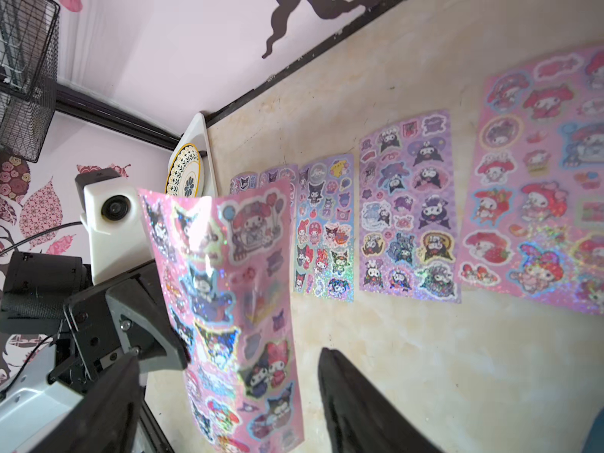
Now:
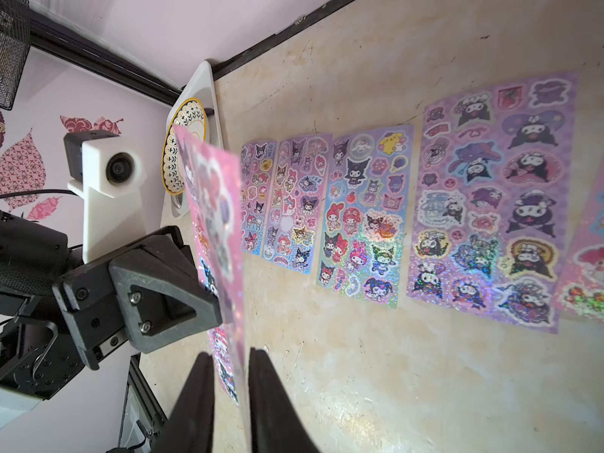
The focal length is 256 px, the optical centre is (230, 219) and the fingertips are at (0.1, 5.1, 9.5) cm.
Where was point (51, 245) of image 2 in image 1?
[68, 270]
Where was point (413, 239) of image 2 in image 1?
[360, 243]
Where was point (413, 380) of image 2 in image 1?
[370, 362]
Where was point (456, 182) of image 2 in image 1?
[383, 194]
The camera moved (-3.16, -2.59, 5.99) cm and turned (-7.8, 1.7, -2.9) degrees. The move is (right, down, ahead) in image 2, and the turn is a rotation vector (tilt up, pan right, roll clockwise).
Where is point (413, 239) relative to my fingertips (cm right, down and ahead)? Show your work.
In image 1: (360, 243)
Lens distortion: small
Corrected for the turn = (360, 243) rotated by (7.8, -1.7, 2.9) degrees = (349, 214)
Disparity in x = 349 - 413 = -64 px
Pixels from centre = 349 - 230 = 119 px
Depth = (focal length * move right - pixels from centre * move ahead) / disparity = (256 * (-3.16) - 119 * 5.99) / (-64) = (-808.96 - 712.81) / (-64) = -1521.77 / (-64) = 23.8 cm
Right of the camera = (x - centre x) * depth / focal length = (413 - 230) * 23.8 / 256 = 17.0 cm
Down from the camera = (y - centre y) * depth / focal length = (239 - 219) * 23.8 / 256 = 1.9 cm
Offset = (right, down, depth) - fingertips = (17.0, 1.9, 23.8) - (0.1, 5.1, 9.5) = (16.9, -3.2, 14.3) cm
Would closing now pinch that exact spot? no
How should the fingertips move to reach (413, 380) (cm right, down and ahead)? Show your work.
In image 1: (370, 362)
Lens distortion: small
Corrected for the turn = (370, 362) rotated by (7.8, -1.7, 2.9) degrees = (346, 324)
Disparity in x = 346 - 413 = -67 px
Pixels from centre = 346 - 230 = 116 px
Depth = (focal length * move right - pixels from centre * move ahead) / disparity = (256 * (-3.16) - 116 * 5.99) / (-67) = (-808.96 - 694.84) / (-67) = -1503.8 / (-67) = 22.4 cm
Right of the camera ≈ 16.1 cm
Down from the camera ≈ 13.2 cm
Offset = (right, down, depth) - fingertips = (16.1, 13.2, 22.4) - (0.1, 5.1, 9.5) = (16.0, 8.1, 12.9) cm
Would closing now pinch that exact spot? no
